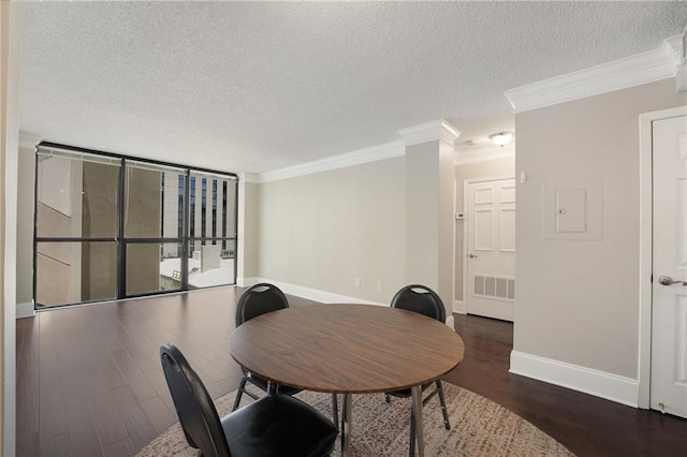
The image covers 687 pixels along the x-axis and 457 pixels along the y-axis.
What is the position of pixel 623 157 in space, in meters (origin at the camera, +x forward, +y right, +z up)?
(2.21, 2.18, 0.56)

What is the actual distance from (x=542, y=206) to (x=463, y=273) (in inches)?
89.3

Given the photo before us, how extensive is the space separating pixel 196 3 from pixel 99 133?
10.8 feet

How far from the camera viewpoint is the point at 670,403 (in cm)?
201

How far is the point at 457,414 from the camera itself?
2.01 m

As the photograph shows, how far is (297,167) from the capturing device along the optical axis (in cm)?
564

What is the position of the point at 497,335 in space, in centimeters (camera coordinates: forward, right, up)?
(361, 196, -136)

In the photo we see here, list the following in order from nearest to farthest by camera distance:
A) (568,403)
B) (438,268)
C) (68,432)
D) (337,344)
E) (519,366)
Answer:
1. (337,344)
2. (68,432)
3. (568,403)
4. (519,366)
5. (438,268)

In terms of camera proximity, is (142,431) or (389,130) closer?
(142,431)

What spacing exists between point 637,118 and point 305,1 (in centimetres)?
256

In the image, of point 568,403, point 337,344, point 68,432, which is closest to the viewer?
point 337,344

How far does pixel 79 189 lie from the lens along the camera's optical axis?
469 cm

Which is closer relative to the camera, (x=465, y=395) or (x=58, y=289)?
(x=465, y=395)

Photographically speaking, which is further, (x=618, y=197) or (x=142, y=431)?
(x=618, y=197)

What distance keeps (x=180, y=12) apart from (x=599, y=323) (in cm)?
370

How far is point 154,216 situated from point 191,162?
1.25 m

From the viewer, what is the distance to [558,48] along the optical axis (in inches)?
79.4

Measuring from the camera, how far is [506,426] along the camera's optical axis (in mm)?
1888

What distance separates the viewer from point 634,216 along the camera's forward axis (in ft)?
7.09

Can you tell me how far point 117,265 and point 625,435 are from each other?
6619mm

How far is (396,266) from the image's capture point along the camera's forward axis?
420cm

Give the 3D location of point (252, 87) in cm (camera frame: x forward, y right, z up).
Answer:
(255, -82, 127)

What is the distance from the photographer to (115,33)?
189 centimetres
